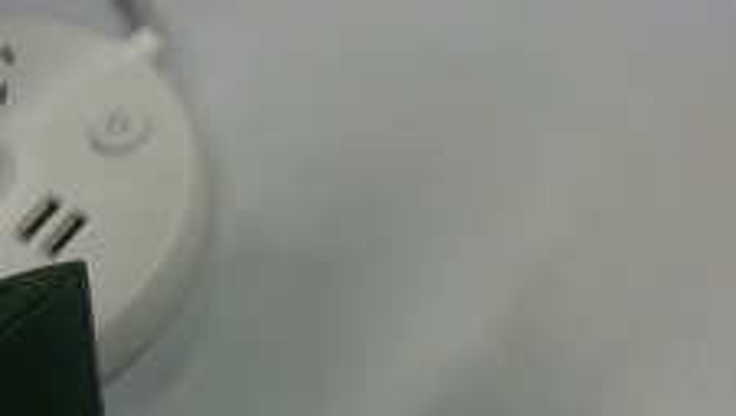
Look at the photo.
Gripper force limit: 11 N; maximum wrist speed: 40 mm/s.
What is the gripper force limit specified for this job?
11 N.
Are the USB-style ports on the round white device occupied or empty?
Empty.
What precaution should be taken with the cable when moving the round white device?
Avoid pulling or straining it.
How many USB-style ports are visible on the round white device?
Two.
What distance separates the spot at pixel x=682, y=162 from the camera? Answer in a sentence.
The spot at pixel x=682, y=162 sits about 23.0 cm away.
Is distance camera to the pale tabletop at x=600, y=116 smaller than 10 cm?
no
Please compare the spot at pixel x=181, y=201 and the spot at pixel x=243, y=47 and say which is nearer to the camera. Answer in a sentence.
It's the spot at pixel x=181, y=201.
